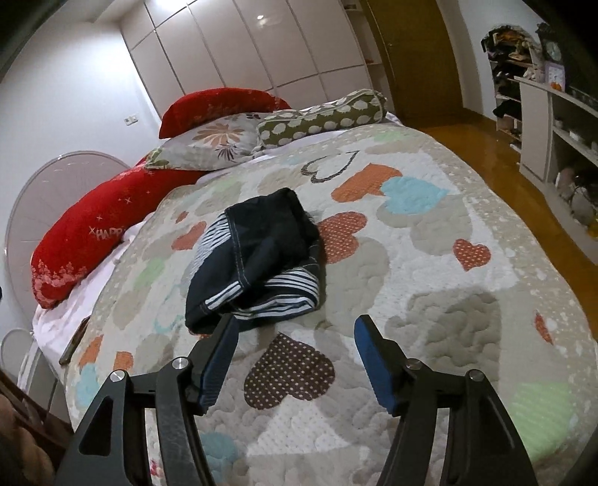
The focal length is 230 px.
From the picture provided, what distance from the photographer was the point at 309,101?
1722 millimetres

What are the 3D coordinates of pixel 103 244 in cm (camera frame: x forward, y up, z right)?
(61.5, 4.9, -69.4)

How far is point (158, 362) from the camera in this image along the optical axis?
0.22 metres

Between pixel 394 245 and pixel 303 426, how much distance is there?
0.639 feet

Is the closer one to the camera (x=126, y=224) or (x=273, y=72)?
(x=126, y=224)

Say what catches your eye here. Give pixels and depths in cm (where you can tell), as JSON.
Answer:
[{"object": "flowered pillow", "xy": [213, 144], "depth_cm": 66.4}, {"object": "wooden floor", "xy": [497, 157]}, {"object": "spotted bolster", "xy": [321, 116], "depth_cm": 58.5}, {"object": "pants", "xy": [258, 258], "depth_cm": 21.4}, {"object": "heart-patterned quilt", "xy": [430, 262], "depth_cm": 19.8}]

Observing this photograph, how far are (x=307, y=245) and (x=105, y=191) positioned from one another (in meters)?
0.84

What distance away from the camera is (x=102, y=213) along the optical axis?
0.58 m

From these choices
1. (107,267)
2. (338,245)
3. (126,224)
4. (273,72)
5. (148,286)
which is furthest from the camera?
(273,72)

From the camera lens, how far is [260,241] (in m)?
0.23

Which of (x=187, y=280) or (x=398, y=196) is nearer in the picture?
(x=398, y=196)

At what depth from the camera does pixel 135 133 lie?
5.038 feet

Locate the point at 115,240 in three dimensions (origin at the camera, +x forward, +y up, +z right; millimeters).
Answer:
(651, 62, -659)

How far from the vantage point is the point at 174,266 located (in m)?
0.37

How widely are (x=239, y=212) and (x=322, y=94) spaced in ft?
6.52

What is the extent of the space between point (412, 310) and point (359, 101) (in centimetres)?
61.4

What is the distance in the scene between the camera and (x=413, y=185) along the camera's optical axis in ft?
0.93

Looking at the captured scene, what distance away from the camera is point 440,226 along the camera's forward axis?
0.22 m
